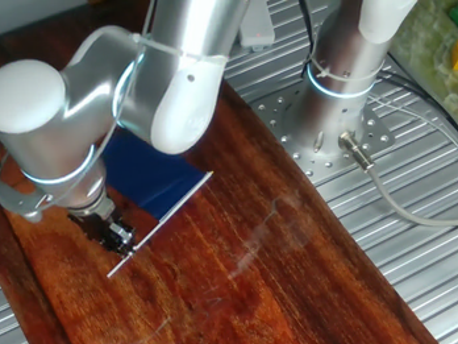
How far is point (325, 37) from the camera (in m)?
1.011
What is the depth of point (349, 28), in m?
0.956
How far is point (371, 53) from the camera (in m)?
0.988
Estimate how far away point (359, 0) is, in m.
0.894
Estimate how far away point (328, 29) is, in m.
1.000
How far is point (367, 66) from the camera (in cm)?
101.5
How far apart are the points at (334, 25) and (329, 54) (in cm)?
5.2
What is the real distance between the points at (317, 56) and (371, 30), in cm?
12.8
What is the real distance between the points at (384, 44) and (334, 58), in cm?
8.1
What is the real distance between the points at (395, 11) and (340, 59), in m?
0.124
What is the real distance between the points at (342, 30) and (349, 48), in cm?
3.0
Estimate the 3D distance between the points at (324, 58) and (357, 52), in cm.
6.5
